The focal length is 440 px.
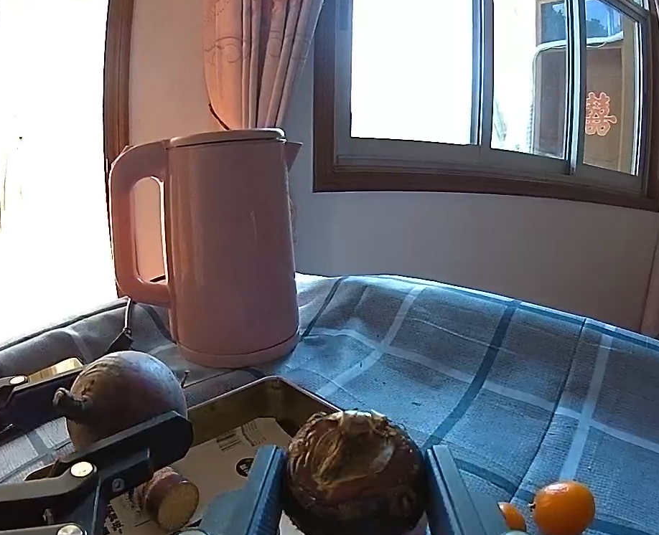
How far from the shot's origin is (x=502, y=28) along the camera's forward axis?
4.555 feet

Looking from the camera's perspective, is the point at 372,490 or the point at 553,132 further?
the point at 553,132

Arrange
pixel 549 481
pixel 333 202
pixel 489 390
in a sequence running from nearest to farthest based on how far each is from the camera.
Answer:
pixel 549 481, pixel 489 390, pixel 333 202

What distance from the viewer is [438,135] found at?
141.6 centimetres

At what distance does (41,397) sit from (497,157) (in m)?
1.559

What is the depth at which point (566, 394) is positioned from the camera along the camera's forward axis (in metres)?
0.330

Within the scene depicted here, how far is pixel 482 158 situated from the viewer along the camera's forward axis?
143.6 cm

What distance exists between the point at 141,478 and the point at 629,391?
37.5 cm

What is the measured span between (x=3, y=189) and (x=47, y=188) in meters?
0.138

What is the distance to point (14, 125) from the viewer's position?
89.9 cm

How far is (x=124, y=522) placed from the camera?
21.6 centimetres

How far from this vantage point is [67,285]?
1.054m

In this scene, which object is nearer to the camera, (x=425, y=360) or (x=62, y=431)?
(x=62, y=431)

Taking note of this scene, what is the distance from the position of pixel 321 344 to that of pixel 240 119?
2.408ft

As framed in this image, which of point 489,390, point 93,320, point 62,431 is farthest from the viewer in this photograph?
point 93,320

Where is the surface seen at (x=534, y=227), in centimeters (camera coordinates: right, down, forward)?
(76.0, -17.1, 152.7)

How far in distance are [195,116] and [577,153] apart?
4.830ft

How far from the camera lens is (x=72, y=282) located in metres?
1.056

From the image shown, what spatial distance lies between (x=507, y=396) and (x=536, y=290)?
142.5 centimetres

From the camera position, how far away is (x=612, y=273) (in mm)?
1783

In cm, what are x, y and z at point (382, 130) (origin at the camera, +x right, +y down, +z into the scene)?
(15.9, -43.3, 133.4)

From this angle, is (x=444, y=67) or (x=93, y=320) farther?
(x=444, y=67)

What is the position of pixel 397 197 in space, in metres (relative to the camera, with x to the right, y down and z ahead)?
(0.198, -0.211, 1.292)
